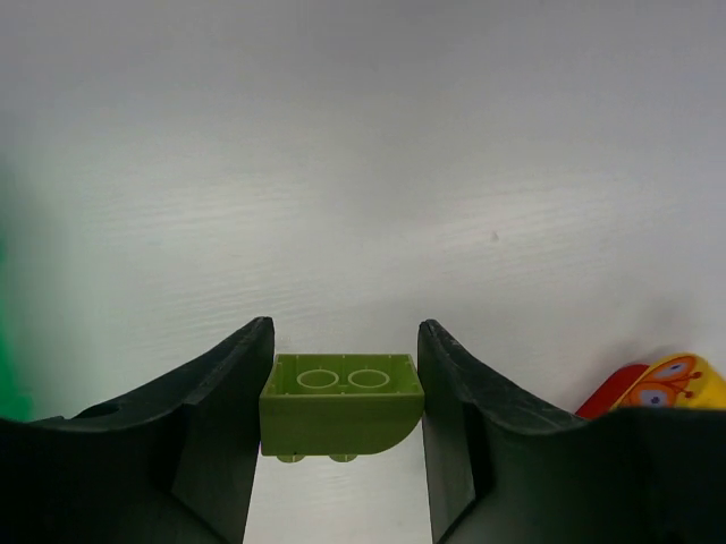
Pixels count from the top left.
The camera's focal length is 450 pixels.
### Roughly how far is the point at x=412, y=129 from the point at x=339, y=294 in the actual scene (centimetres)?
about 10.1 cm

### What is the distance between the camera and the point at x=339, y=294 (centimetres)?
about 25.5 cm

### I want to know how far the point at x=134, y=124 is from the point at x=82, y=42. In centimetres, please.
about 5.0 cm

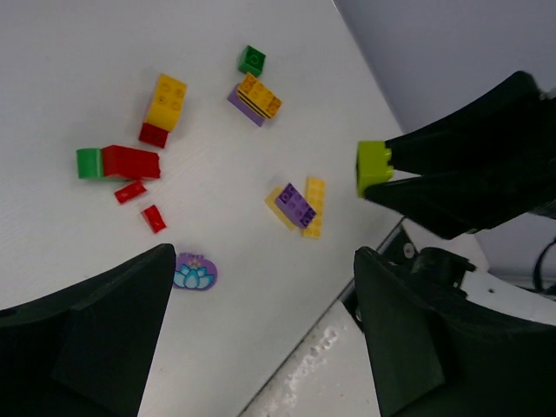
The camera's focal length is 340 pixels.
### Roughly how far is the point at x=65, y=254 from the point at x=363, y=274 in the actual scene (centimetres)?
about 34.4 cm

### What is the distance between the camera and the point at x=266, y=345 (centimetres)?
about 47.1 cm

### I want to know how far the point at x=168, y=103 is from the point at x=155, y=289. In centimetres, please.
about 30.2 cm

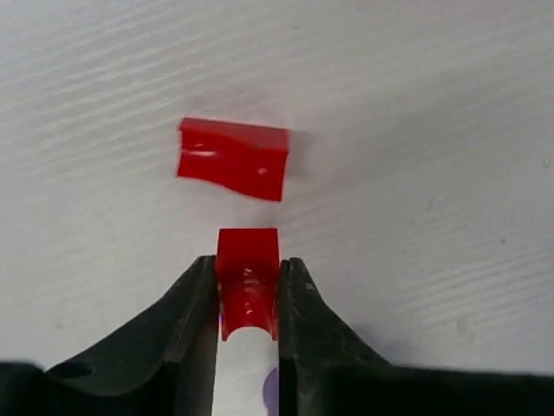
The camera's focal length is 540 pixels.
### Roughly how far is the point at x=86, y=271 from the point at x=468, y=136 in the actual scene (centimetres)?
about 12.9 cm

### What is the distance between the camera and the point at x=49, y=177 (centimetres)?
about 16.2 cm

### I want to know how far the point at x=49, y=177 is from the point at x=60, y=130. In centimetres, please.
about 1.6 cm

